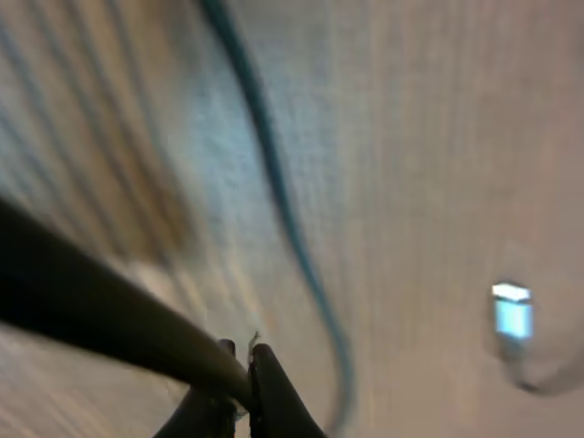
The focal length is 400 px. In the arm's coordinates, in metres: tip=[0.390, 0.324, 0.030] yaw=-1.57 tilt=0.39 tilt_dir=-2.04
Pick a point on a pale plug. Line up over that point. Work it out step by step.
Pale plug: pixel (511, 310)
Spot straight below the gripper: (201, 258)
Gap right in the image: about 0.177 m
Gap up in the image: about -0.092 m
Image right, in the arm's axes = (cos(yaw), sin(yaw)) = (cos(-1.57), sin(-1.57)) = (0.001, -1.000)
Image up, in the arm's axes = (-sin(yaw), cos(yaw)) = (1.000, 0.001)
Move = gap right * image right + gap up * image up = 0.177 * (0.001, -1.000) + (-0.092) * (1.000, 0.001) = (-0.092, -0.177) m
Target = tip + move = (0.390, 0.324) + (-0.092, -0.177) = (0.298, 0.147) m
Distance to move = sqrt((-0.092)^2 + (-0.177)^2) = 0.199 m
Already lined up (within 0.02 m)? 0.199 >= 0.02, so no
